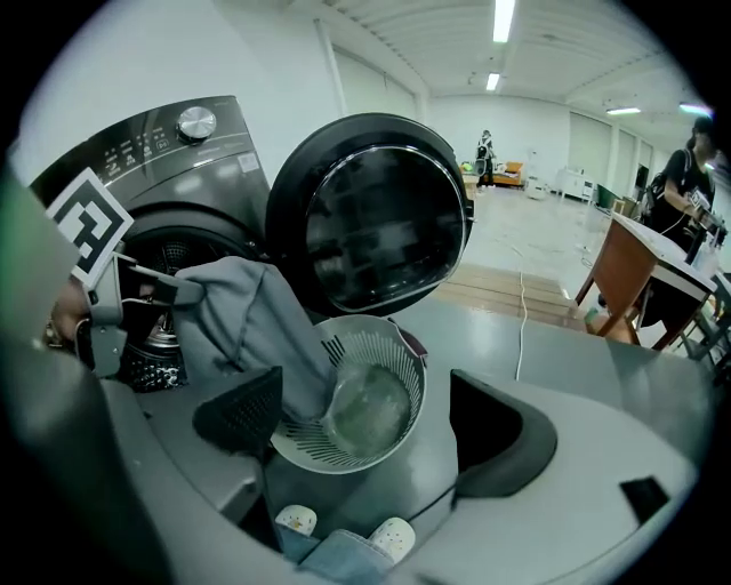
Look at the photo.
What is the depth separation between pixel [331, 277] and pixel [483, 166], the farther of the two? 312.9 cm
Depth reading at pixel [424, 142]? 24.3 cm
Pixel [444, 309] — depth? 75.2 cm
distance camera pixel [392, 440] 40.4 cm
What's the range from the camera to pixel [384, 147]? 22.9 cm
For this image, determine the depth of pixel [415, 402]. 35.7 cm
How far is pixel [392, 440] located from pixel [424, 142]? 72.5 cm
